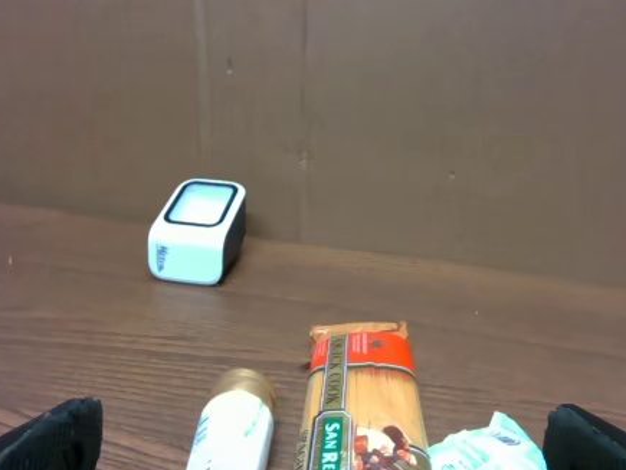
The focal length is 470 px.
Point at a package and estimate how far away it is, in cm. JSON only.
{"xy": [361, 464], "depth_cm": 26.6}
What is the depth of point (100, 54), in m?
0.635
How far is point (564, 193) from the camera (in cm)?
55.6
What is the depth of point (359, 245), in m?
0.647
